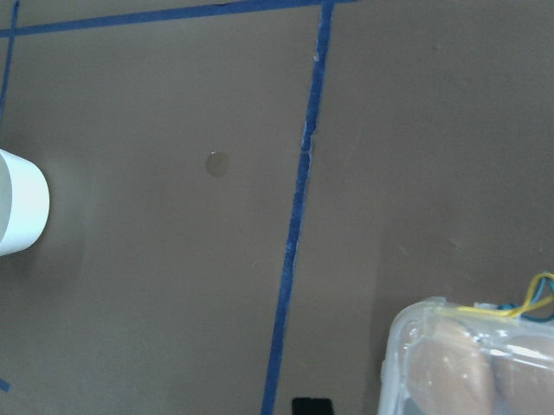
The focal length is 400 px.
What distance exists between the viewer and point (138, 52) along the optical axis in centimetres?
38.3

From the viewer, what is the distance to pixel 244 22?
0.33 m

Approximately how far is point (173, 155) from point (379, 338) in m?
0.23

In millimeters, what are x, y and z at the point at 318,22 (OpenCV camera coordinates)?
(30, -139, 302)

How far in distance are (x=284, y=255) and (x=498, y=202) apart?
0.15 m

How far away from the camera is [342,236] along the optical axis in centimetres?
28.5

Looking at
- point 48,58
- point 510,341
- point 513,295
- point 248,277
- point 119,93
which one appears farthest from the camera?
point 48,58

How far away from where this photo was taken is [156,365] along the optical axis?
1.154 ft

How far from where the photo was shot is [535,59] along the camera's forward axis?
0.24m

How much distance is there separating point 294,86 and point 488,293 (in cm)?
19.7

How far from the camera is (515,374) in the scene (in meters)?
0.19

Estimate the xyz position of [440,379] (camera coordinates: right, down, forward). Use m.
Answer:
(0.080, 0.086, 0.198)

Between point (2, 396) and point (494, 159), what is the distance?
0.54 m

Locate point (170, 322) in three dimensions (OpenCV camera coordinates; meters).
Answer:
(-0.093, 0.101, 0.347)

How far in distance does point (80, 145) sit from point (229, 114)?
0.18 m

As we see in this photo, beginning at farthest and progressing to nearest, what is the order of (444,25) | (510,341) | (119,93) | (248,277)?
(119,93), (248,277), (444,25), (510,341)

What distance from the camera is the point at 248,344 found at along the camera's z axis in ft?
1.02

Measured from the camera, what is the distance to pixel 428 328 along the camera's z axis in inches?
8.22

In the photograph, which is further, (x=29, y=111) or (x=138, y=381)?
(x=29, y=111)

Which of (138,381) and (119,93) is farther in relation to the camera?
(119,93)

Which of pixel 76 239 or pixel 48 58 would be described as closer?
pixel 76 239

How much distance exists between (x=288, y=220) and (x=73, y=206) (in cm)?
24.4

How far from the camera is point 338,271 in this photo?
0.932 feet
